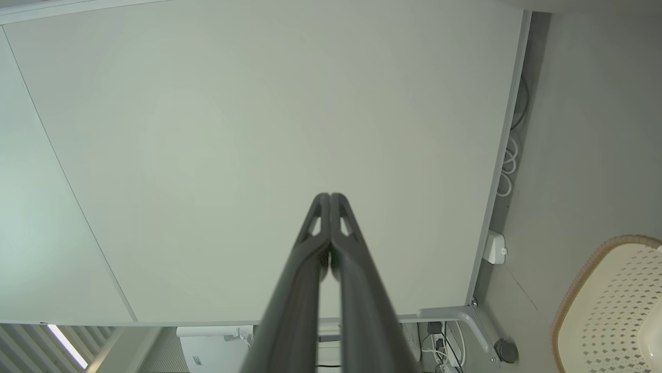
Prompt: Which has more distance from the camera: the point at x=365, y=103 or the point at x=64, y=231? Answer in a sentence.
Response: The point at x=64, y=231 is further away.

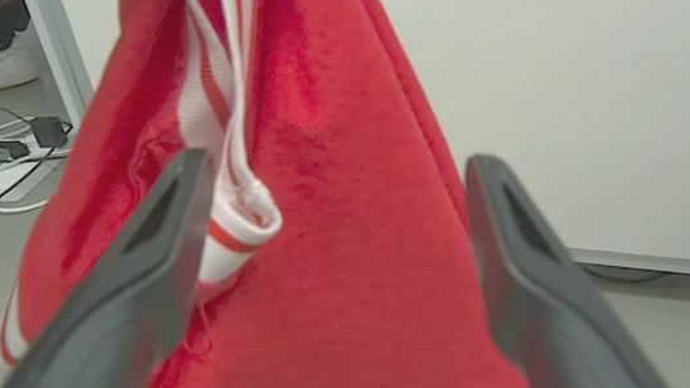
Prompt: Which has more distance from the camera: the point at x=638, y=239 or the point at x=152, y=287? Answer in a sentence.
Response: The point at x=638, y=239 is further away.

